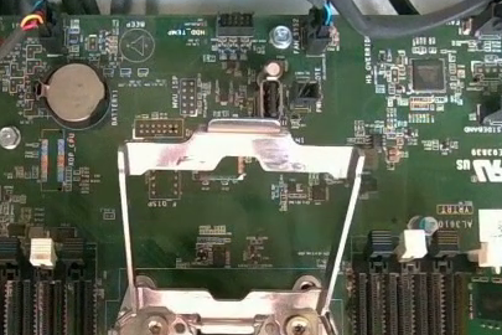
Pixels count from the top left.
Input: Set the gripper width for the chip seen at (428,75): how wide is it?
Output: 1.1 cm.
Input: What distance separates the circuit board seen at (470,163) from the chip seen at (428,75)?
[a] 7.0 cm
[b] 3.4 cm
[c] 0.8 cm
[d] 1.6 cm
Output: b
